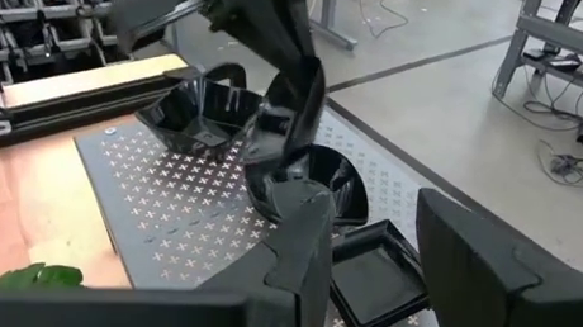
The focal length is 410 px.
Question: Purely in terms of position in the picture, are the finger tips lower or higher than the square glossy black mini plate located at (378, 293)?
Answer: higher

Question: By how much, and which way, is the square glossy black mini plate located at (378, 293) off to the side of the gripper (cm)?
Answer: right: 1.8

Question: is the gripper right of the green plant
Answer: yes

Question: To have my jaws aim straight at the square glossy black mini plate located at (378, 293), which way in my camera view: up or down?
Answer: down

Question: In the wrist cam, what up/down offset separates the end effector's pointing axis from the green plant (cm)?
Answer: down: 12.9

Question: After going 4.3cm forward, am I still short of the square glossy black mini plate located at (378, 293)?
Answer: yes

